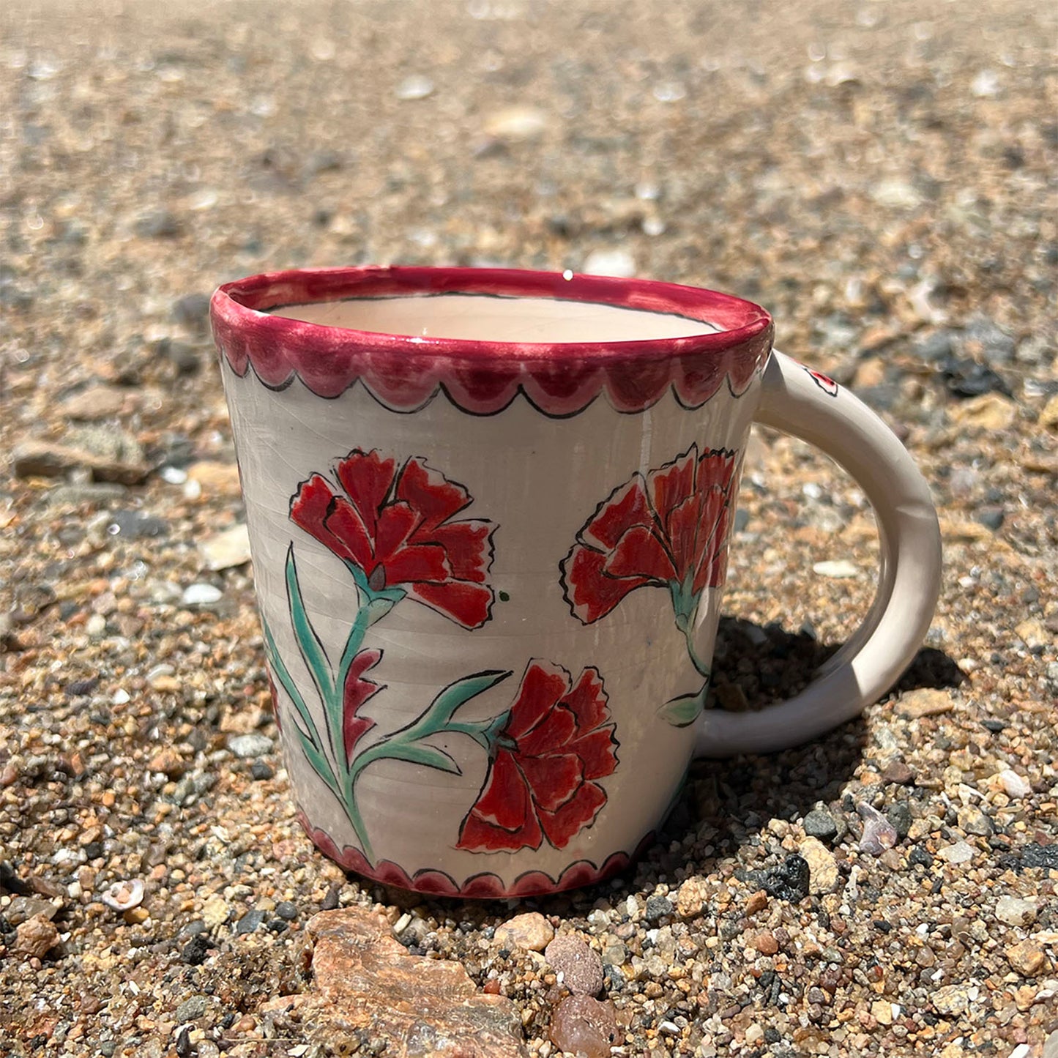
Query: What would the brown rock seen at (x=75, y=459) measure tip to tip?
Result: around 0.03 m
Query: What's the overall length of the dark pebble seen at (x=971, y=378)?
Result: around 0.02 m
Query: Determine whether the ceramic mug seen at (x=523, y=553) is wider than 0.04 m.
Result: yes
